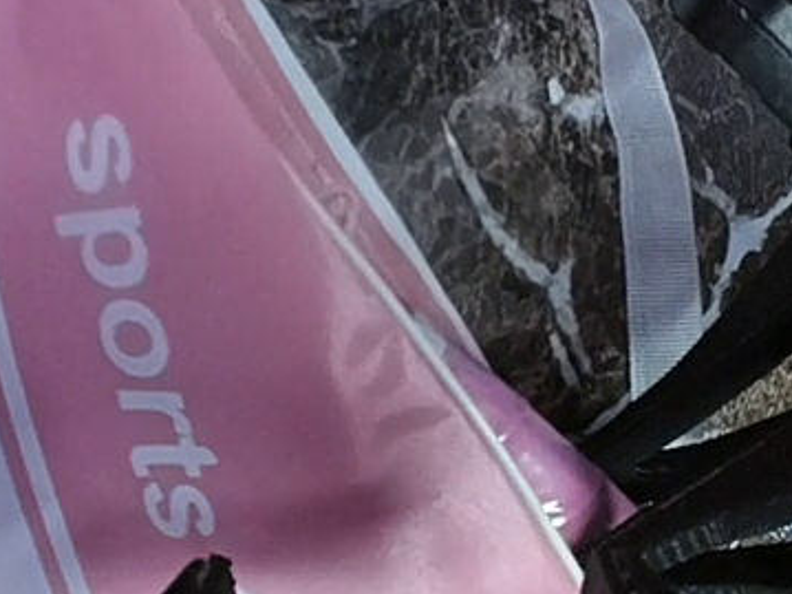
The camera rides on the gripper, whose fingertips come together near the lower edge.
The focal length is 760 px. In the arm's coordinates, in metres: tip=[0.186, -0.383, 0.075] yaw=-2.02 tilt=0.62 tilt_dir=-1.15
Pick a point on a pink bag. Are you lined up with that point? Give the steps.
Pink bag: pixel (69, 292)
Where the gripper would land if lowered vertically: (313, 493)
Offset right in the picture ≈ -0.042 m
Offset up in the picture ≈ 0.039 m
Picture right, in the arm's axes = (cos(yaw), sin(yaw)) = (cos(-2.02), sin(-2.02)) = (-0.434, -0.901)
Picture up, in the arm's axes = (-sin(yaw), cos(yaw)) = (0.901, -0.434)
Move = offset right × picture right + offset up × picture up = -0.042 × (-0.434, -0.901) + 0.039 × (0.901, -0.434) = (0.053, 0.021) m
Target = tip + move = (0.186, -0.383) + (0.053, 0.021) = (0.239, -0.362) m
Distance to move = √(0.053² + 0.021²) = 0.057 m
Lined up (within 0.02 m)? 0.057 ≥ 0.02, so no
